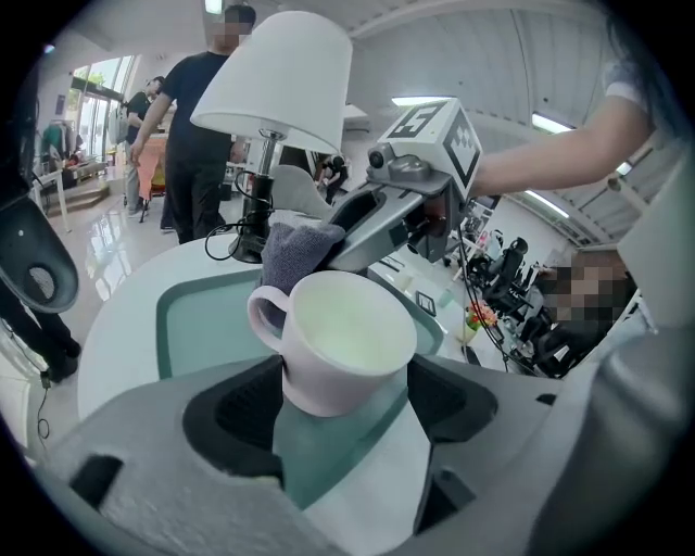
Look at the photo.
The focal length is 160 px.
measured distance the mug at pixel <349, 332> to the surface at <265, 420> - 6.6 centimetres
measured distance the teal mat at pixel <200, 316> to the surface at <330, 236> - 17.2 centimetres
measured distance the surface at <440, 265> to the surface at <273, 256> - 373.1 centimetres
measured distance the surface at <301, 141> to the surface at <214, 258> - 22.0 centimetres
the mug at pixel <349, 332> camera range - 9.8 centimetres
